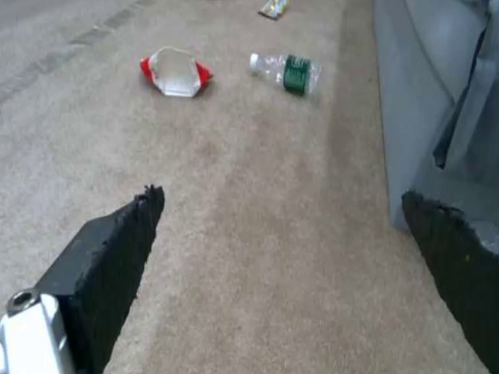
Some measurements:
Operator: How wide is the green label, so I know how far to open the claw?
Robot: about 2.1 inches
Operator: Tell me how far into the scene the green label sits, measured from the camera.
Robot: about 27.4 inches
